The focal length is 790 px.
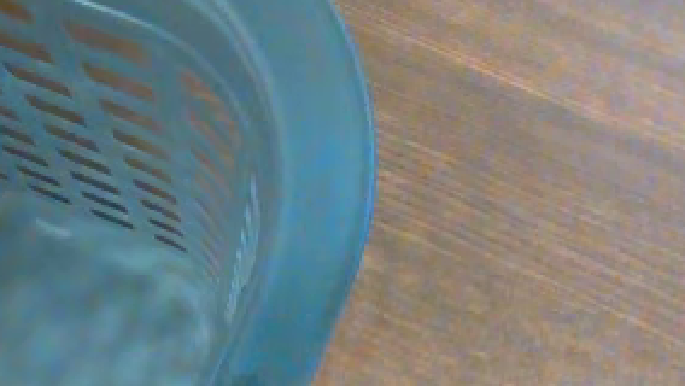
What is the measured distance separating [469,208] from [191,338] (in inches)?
6.70

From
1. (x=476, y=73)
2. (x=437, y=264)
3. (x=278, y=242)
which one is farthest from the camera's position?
(x=476, y=73)

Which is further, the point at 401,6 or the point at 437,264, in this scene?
the point at 401,6

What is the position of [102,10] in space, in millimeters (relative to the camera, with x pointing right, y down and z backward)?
(-55, -41, -175)

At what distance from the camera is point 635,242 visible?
0.449m

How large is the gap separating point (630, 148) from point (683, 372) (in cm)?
12.5

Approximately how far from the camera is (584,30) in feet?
1.590

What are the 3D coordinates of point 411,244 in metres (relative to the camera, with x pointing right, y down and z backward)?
(0.036, 0.029, -0.441)

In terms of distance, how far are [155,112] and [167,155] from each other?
0.040m

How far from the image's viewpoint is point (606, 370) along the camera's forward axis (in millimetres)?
427

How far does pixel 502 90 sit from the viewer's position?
47.1cm

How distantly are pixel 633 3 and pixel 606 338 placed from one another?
0.198 metres

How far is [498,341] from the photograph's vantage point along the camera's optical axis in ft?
1.405

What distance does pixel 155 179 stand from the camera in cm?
29.6

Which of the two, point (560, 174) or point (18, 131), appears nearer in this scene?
point (18, 131)

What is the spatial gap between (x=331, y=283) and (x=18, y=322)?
302 mm

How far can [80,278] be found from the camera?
1.294 feet

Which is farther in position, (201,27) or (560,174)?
(560,174)

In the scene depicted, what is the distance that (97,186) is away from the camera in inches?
13.50

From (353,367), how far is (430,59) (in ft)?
0.607

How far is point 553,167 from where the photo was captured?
1.505ft

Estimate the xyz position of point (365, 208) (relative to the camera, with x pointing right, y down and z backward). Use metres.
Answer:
(0.004, 0.003, -0.144)

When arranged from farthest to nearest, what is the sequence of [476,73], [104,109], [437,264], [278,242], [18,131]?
[476,73] → [437,264] → [18,131] → [104,109] → [278,242]
